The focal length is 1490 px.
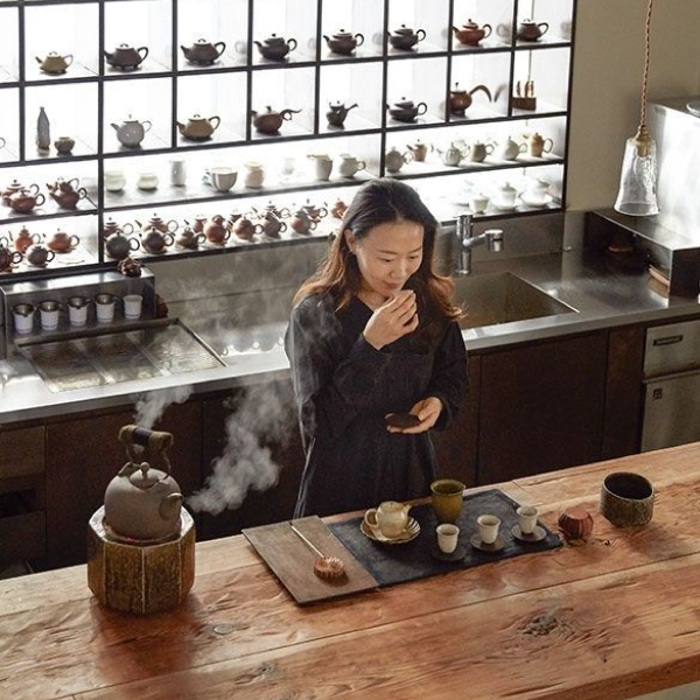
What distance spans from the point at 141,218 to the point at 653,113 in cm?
216

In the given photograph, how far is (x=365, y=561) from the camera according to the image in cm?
360

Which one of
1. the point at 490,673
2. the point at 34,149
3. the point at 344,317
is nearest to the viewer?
the point at 490,673

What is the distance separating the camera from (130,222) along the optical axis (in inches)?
218

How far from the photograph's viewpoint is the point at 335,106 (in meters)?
5.63

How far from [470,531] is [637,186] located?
1.10 m

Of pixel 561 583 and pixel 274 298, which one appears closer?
pixel 561 583

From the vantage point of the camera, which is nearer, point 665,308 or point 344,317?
point 344,317

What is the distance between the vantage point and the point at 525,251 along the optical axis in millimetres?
6230

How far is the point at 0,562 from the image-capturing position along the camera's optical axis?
4.69m

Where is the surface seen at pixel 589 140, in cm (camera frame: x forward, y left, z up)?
(616, -99, 87)

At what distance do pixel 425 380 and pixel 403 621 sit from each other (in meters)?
0.93

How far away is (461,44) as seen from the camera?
228 inches

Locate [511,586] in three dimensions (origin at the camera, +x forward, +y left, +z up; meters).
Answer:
(3.51, -0.38, -0.56)

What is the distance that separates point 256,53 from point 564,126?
140 cm

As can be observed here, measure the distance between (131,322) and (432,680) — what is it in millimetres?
2467

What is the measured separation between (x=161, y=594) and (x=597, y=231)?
3.44 meters

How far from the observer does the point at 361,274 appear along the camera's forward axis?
4.09 meters

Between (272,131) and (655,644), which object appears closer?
(655,644)

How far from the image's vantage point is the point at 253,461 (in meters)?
5.04

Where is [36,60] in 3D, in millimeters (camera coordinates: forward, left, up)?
(5078, 1068, 988)

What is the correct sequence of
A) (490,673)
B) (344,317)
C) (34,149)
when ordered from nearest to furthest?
(490,673) → (344,317) → (34,149)

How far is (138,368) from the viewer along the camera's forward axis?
496 centimetres
